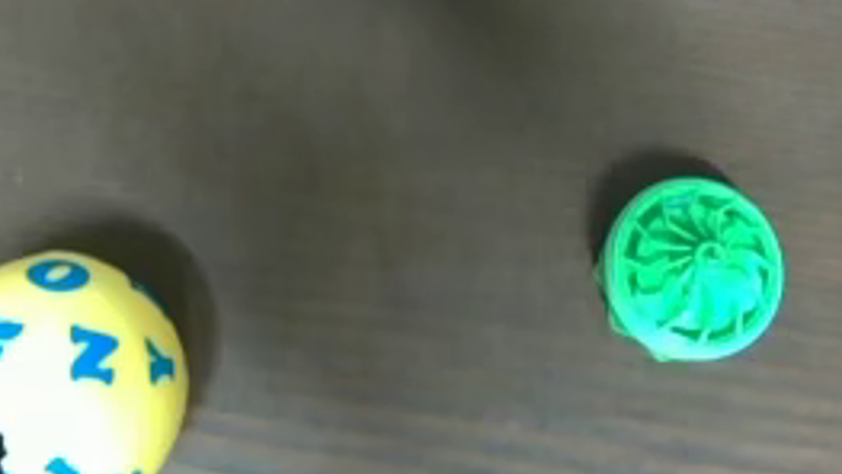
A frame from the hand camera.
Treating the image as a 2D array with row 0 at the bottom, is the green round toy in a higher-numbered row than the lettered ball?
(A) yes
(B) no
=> (A)
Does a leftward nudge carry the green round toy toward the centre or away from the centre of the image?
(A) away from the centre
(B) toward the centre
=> (B)
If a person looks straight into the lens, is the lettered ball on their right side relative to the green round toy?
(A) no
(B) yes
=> (B)
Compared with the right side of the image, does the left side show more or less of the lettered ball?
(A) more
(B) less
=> (A)
